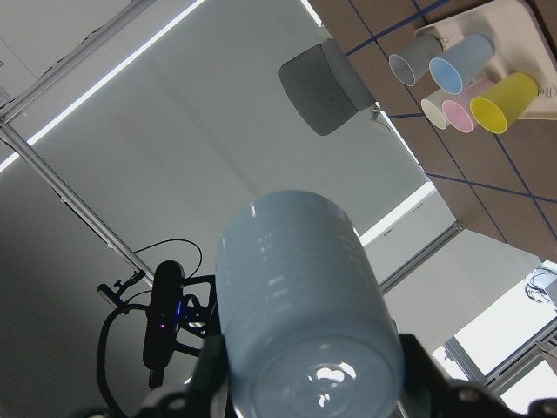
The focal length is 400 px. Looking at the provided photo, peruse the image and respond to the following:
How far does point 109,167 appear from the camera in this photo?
2370mm

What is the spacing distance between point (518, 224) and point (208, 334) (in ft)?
3.359

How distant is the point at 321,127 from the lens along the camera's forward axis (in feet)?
7.031

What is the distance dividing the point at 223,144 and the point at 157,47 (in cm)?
64.2

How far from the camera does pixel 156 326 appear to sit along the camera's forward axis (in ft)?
1.148

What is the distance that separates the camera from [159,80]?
90.95 inches

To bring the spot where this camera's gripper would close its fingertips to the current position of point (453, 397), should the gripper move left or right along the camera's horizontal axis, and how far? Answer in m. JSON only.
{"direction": "right", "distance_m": 0.034}

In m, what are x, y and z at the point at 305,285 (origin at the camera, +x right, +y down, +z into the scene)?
(0.008, 0.024, 0.128)

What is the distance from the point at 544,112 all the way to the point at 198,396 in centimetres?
77.9

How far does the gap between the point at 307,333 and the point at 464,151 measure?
104.7cm

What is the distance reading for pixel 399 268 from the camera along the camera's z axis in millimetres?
1441

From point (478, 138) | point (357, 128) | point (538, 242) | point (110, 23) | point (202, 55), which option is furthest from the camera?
point (357, 128)

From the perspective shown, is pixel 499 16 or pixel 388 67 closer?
pixel 499 16

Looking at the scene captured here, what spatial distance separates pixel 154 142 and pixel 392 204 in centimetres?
154.3

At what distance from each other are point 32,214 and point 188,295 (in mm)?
2362

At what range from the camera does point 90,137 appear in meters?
2.322

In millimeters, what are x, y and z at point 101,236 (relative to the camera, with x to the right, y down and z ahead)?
(-574, 88, 1298)

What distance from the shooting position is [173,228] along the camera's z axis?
8.193 feet

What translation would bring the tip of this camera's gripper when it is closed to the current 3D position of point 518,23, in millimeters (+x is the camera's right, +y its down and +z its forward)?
(346, -338, 445)

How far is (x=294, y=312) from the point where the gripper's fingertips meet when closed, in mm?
49

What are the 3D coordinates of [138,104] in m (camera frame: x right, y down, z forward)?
(-0.812, -0.597, 2.322)

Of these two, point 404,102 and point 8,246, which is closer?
point 404,102

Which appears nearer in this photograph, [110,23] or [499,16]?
[499,16]

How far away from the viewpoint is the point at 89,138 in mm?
2324

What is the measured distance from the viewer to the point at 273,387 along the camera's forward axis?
121mm

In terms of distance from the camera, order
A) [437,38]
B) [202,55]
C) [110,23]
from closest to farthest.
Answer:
[437,38]
[110,23]
[202,55]

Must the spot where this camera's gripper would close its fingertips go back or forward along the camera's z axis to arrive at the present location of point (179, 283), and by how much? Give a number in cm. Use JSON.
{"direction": "forward", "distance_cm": 19.2}
